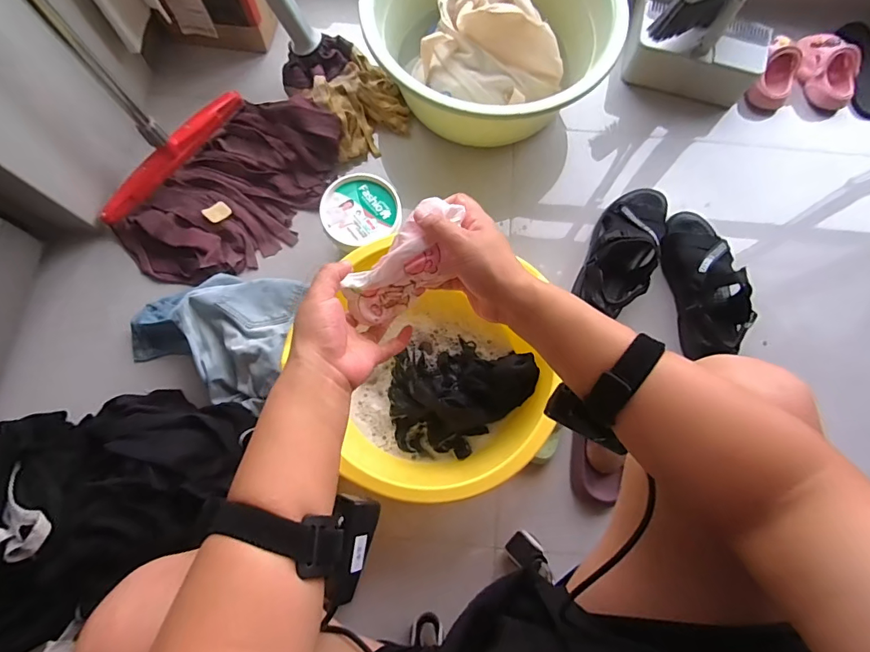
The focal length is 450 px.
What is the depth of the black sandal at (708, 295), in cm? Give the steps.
Endpoints: (688, 211), (723, 353)
Actual size ≈ 26.4 cm
Apparent size = √((723 − 688)² + (353 − 211)²) = 146 px
Distance = focal length × actual size ÷ apparent size = 450 × 26.4 ÷ 146 = 81.4 cm
